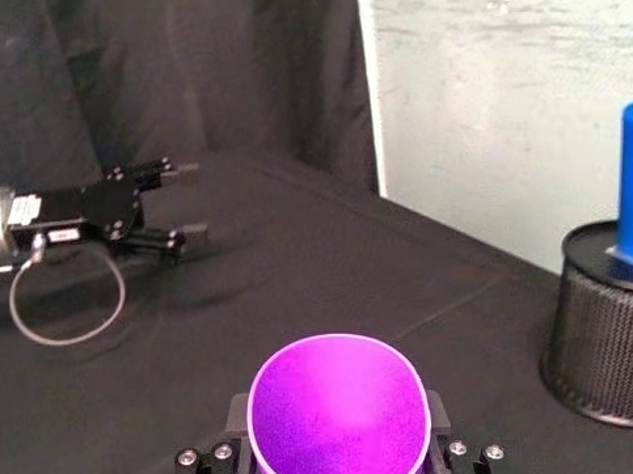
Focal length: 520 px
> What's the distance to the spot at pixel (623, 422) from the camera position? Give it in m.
Depth: 0.307 m.
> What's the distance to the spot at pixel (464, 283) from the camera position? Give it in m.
Depth: 0.462 m.
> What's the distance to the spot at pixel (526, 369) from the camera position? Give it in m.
Depth: 0.361 m.
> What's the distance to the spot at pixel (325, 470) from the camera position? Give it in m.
Depth: 0.171 m.
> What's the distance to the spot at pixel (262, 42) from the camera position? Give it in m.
Depth: 0.860 m.
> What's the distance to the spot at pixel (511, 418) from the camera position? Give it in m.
Depth: 0.326 m.
